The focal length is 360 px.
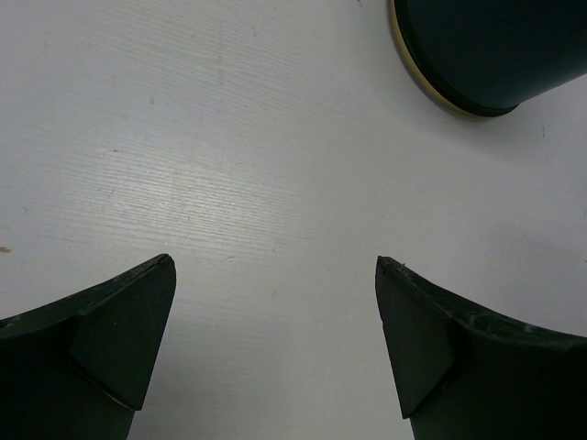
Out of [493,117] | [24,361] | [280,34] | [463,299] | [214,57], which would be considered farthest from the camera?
[493,117]

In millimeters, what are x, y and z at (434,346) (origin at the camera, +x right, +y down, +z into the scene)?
(37, 30, 89)

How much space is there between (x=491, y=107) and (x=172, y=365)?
431 millimetres

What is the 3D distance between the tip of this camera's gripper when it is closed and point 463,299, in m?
0.076

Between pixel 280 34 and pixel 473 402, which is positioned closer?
pixel 473 402

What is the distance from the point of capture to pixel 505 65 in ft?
1.132

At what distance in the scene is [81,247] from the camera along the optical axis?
260mm

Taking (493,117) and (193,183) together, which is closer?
(193,183)

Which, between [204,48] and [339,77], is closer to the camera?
[204,48]

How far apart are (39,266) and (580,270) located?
0.618 m

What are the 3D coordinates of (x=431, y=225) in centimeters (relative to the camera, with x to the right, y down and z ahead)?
(15.8, 0.3, 39.1)

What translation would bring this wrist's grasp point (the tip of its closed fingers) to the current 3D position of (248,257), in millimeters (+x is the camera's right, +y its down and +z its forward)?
(-27, 12, 158)

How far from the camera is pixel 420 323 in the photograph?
0.320ft

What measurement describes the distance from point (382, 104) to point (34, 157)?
323mm

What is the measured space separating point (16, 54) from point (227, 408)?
0.310 meters

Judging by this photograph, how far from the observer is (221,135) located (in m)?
0.312

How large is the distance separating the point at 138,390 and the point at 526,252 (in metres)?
0.481

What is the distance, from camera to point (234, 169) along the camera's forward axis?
0.313m

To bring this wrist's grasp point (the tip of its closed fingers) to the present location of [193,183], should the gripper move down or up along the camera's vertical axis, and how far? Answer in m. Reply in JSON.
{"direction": "up", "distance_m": 0.050}

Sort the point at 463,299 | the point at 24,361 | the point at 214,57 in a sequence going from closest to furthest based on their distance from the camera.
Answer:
1. the point at 24,361
2. the point at 463,299
3. the point at 214,57

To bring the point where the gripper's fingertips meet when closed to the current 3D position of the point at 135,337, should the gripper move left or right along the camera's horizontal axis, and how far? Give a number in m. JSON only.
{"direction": "left", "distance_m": 0.042}

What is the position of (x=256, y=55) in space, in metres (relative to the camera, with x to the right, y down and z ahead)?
(-0.028, -0.157, 0.336)

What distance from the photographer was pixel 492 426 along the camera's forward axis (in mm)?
68

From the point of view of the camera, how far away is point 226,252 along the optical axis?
30.1cm

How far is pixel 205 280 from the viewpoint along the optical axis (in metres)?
0.291

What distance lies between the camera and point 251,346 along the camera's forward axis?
29.8cm

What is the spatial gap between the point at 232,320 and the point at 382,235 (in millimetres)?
171
